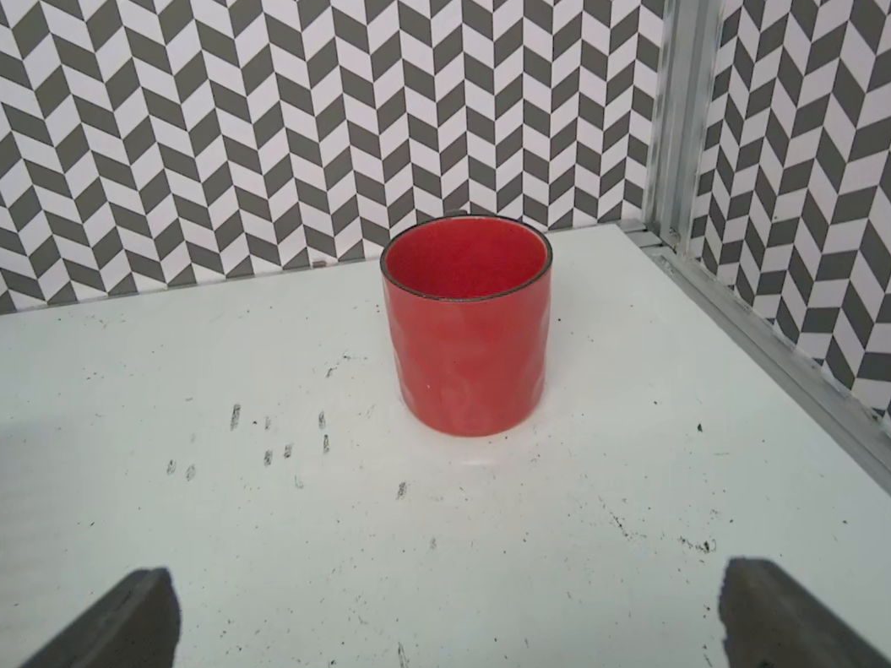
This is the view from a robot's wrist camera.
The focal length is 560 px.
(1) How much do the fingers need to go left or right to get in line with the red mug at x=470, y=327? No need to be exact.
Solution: right: 3 centimetres
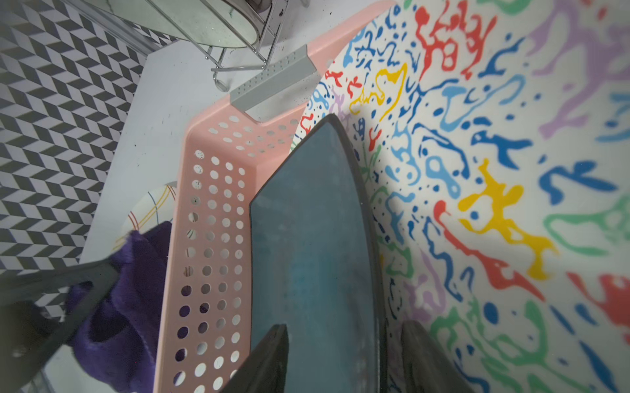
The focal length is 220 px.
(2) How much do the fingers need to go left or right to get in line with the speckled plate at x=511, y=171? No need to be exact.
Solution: right: 6 centimetres
